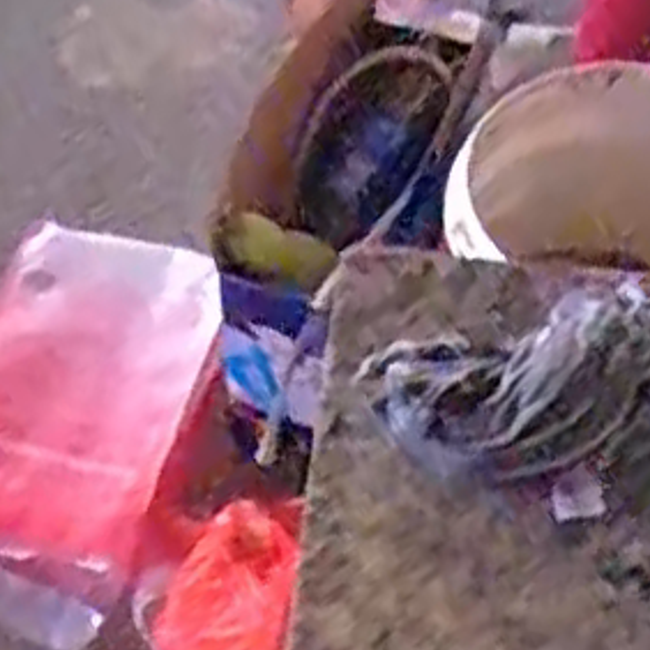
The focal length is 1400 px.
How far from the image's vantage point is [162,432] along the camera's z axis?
1434mm

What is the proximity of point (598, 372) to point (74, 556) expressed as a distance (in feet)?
2.88

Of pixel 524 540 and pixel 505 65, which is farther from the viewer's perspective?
pixel 505 65

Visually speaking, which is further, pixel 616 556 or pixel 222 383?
pixel 222 383

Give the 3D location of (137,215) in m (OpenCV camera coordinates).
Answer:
(-0.283, -0.165, 2.096)

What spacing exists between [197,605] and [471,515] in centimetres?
73.5

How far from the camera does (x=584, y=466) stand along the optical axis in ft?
1.85

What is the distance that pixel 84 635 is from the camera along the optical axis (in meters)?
1.29

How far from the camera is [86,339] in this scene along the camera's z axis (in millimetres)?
1466

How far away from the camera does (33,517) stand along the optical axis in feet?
4.40

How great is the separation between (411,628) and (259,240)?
801mm

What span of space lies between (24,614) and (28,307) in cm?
35.1

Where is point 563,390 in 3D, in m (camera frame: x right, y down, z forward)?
(0.090, 0.025, 0.540)

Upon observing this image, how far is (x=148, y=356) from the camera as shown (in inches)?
57.15

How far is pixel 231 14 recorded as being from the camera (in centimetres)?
197.3

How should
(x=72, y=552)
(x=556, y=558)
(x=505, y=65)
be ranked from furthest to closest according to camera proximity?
(x=505, y=65)
(x=72, y=552)
(x=556, y=558)

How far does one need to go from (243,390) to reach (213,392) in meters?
0.03

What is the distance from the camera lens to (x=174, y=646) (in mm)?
1235

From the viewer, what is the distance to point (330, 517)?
55.9 cm

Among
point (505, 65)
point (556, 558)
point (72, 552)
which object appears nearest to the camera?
point (556, 558)

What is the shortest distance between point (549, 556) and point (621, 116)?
734 millimetres

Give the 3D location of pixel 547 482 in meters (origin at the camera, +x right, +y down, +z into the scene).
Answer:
(0.087, 0.063, 0.558)

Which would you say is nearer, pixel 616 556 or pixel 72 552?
pixel 616 556
